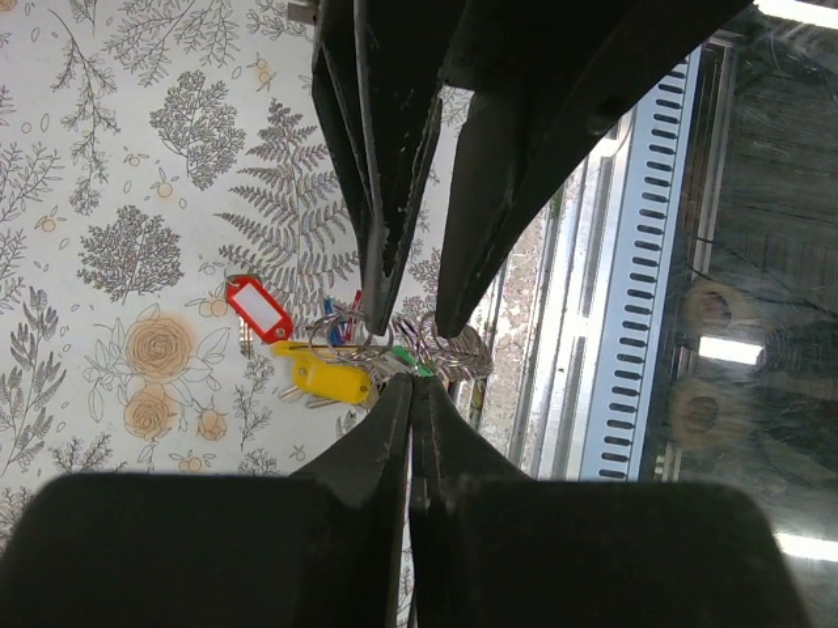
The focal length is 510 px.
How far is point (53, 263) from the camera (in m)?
0.308
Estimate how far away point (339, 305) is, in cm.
32.2
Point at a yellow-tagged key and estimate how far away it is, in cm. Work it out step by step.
Position in the image: (342, 382)
Edge pixels: (272, 352), (366, 396)
Size in the image = √((366 - 272)² + (396 - 352)²) = 104 px
True size ≈ 6.5 cm
Depth = focal length × true size / size in the image = 510 × 6.5 / 104 = 31.9 cm
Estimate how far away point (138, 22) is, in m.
0.318
